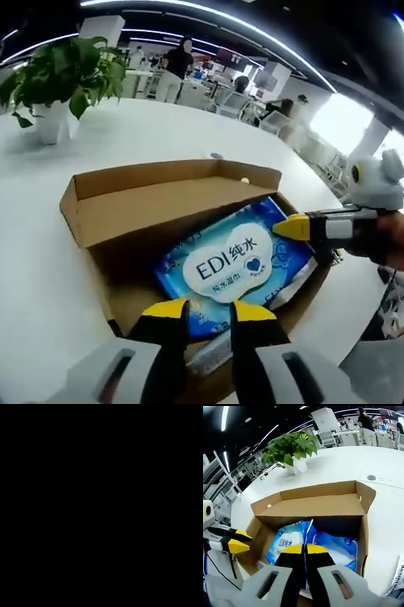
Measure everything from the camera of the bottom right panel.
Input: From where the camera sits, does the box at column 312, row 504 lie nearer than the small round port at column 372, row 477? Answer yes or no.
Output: Yes.
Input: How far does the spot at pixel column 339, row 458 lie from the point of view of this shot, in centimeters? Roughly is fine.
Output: Somewhere near 49cm.
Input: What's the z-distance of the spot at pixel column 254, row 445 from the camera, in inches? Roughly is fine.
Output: The camera is 166in from the spot at pixel column 254, row 445.
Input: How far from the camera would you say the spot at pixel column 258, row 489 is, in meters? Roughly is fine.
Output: It's roughly 0.76m from the lens.
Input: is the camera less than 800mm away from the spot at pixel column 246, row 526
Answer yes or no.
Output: Yes.
